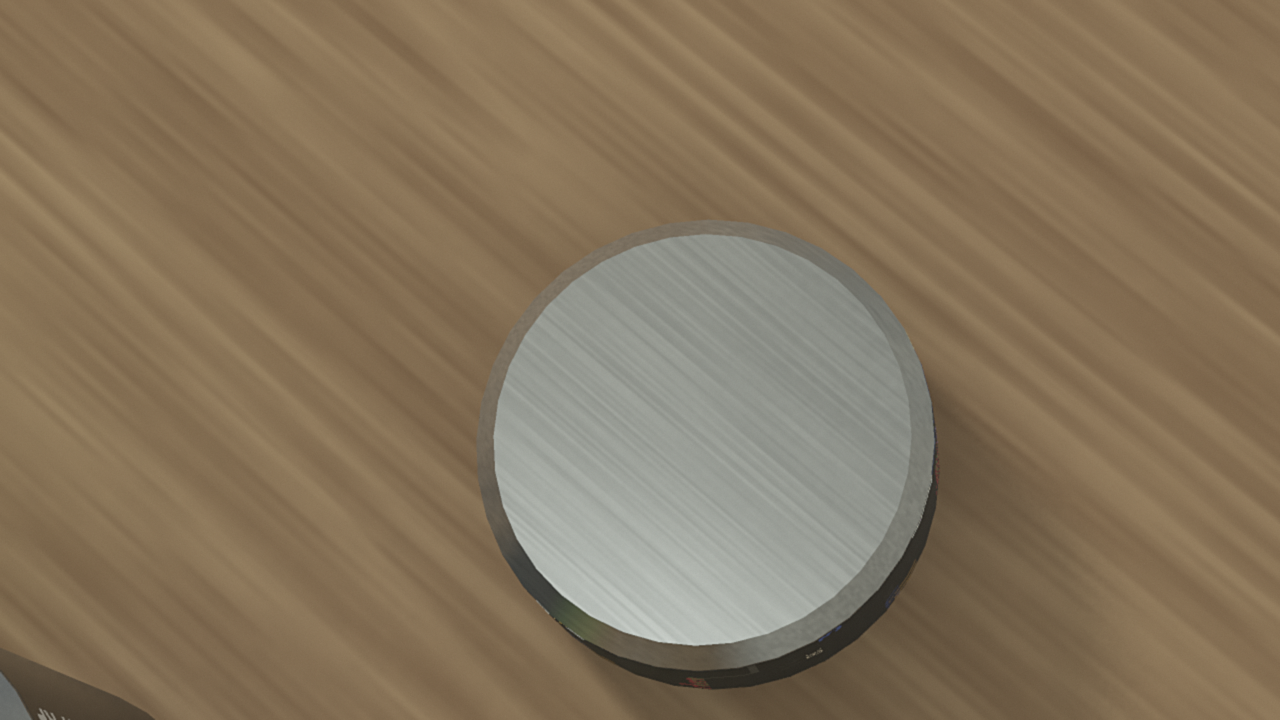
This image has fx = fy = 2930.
Please determine how far apart the point at (1102, 638) and the can at pixel (709, 454) are. [cm] A rough figure will do. Write numbers in words.
Answer:
Eight centimetres.
How far away does the point at (615, 41) sit from the point where this was shot, in cm? A rough figure will do. Write numbers in words.
Answer:
Fifty-nine centimetres.
i need the depth for the can at pixel (709, 454)
[cm] A rough figure will do. Write numbers in words.
Answer:
Fifty-four centimetres.
depth of the point at (551, 306)
[cm] A rough figure will do. Write numbers in words.
Answer:
Fifty-five centimetres.
Straight-line distance, the point at (533, 363) to the point at (551, 306), in cm? A rough figure will do. Write numbers in words.
Answer:
One centimetre.
I want to know how far the point at (708, 385) is from the camera. [cm] A rough figure will do. Write numbers in words.
Answer:
Fifty-four centimetres.
Is the point at (897, 369) out past 20 centimetres from the camera? Write 1 for yes and 0 for no.
Answer:
1
What's the distance from my viewpoint to the point at (1152, 71), in cm? A rough figure will do. Write numbers in words.
Answer:
Fifty-eight centimetres.
